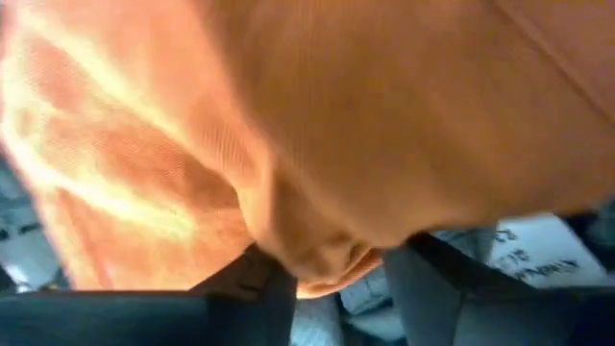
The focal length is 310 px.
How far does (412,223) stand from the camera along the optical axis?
8.4cm

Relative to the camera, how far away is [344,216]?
0.083 meters

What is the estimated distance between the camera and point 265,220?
0.280ft

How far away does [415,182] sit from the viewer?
83 mm

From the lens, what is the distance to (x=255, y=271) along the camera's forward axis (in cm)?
6.6

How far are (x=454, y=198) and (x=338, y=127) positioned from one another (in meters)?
0.037

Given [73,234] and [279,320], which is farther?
[73,234]

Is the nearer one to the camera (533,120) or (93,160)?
(533,120)

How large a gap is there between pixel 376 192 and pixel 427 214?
0.015 m

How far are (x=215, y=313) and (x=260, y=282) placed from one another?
2.5 cm

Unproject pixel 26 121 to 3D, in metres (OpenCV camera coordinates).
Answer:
(-0.117, -0.022, 0.127)

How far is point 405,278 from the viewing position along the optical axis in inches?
3.28

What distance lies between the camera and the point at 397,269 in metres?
0.088

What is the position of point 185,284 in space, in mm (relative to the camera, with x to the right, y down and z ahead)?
(-50, 43, 124)

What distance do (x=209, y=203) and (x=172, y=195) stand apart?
0.59 inches

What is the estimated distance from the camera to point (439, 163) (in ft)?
0.273

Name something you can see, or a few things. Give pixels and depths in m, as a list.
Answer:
- rust towel (322, 261): 0.087 m
